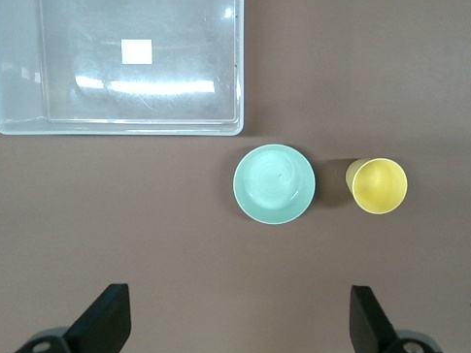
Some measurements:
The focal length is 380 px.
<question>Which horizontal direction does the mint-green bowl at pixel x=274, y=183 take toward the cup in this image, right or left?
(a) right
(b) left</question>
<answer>a</answer>
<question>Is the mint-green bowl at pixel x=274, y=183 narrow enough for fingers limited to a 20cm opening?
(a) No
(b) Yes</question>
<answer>b</answer>
